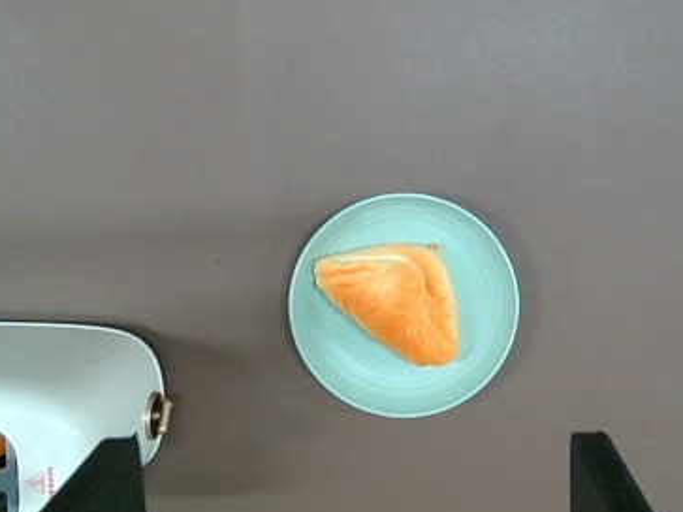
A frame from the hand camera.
Depth reading at the toaster at (6, 386)? Maybe 55 cm.
What's the distance to point (115, 480) from the camera position? 13 cm, roughly.
Find the distance between point (561, 8) and the camera. Approximately 60 cm.
I need the actual distance from point (452, 469) to the toaster at (6, 386), not the on-screen one. Around 38 cm, point to point.
What distance separates point (307, 185) from point (179, 272)? Best guess: 14 cm.
How far back from the lens is point (452, 469)? The camera is 69 cm from point (452, 469).
i need the depth for point (179, 272) Around 67 cm.
